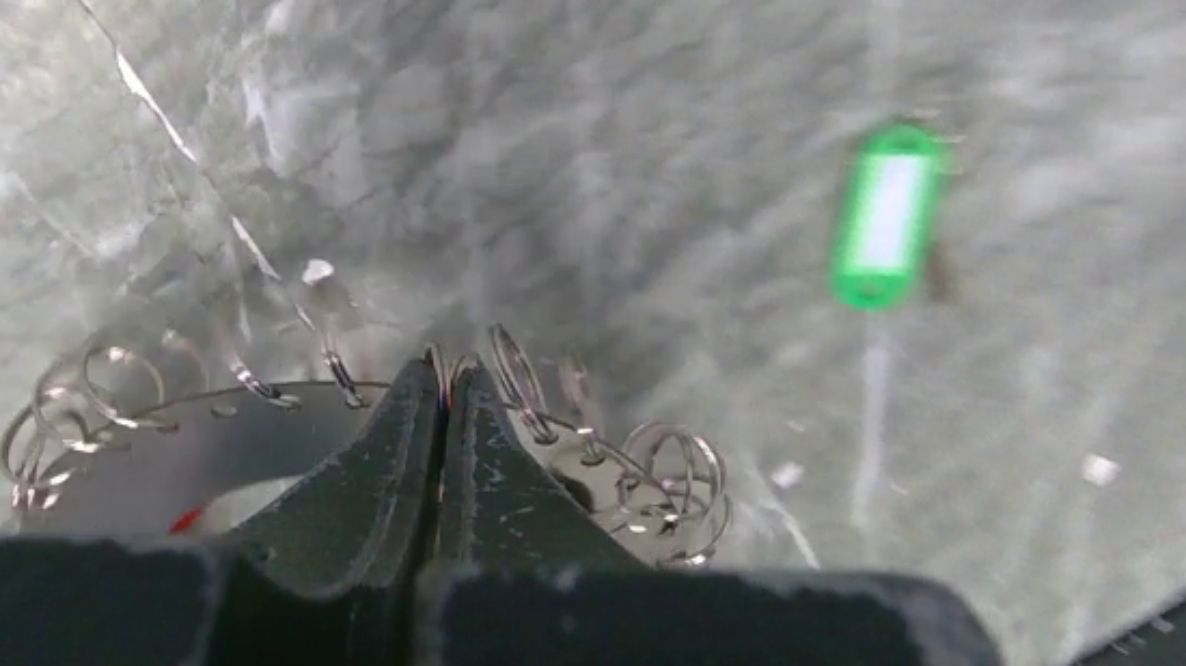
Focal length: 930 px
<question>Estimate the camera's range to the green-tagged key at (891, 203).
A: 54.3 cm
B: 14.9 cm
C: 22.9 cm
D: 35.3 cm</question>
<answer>C</answer>
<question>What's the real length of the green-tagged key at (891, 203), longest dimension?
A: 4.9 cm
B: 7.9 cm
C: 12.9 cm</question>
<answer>A</answer>
